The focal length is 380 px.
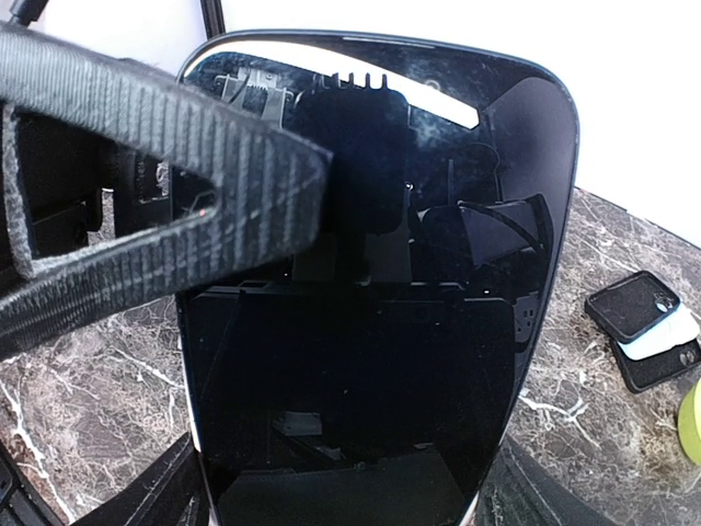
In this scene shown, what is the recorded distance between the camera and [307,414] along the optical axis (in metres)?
0.069

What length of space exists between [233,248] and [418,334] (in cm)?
3.5

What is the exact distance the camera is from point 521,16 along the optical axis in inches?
15.65

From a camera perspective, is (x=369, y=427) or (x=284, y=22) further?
(x=284, y=22)

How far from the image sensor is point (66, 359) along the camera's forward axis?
0.332 metres

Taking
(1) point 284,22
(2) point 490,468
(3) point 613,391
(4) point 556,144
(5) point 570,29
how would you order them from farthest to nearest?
1. (1) point 284,22
2. (5) point 570,29
3. (3) point 613,391
4. (2) point 490,468
5. (4) point 556,144

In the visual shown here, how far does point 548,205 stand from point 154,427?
0.354 metres

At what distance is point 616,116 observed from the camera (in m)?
0.418

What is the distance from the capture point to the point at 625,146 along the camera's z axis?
0.438 metres

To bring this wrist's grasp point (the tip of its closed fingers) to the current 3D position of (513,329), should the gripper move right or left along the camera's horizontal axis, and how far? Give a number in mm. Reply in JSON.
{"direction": "right", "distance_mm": 31}

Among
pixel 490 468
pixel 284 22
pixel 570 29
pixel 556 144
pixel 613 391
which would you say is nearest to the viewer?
pixel 556 144

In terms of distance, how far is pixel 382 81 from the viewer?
0.175ft

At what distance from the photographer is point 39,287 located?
0.163 ft

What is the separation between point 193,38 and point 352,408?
0.787 metres

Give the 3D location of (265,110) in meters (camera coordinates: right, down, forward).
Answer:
(-0.012, -0.024, 0.055)

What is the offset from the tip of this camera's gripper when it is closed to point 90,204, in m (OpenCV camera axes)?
(-0.079, -0.071, 0.006)

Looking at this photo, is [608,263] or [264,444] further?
[608,263]

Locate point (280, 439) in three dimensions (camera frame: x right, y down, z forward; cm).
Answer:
(-1.2, 3.6, 7.1)

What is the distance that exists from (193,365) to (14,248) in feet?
0.136

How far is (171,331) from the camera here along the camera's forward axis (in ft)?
1.185

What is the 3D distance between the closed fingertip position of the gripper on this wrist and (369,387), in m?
0.040

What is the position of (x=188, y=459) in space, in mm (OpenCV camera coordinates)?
(-35, 45, 74)

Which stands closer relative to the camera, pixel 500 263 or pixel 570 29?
pixel 500 263

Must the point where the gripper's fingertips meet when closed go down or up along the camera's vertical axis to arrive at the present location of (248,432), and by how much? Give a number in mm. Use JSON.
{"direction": "up", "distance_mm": 17}

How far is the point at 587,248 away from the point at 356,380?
492mm

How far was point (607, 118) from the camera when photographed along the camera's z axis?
429 millimetres

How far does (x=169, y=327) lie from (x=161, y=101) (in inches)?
14.27
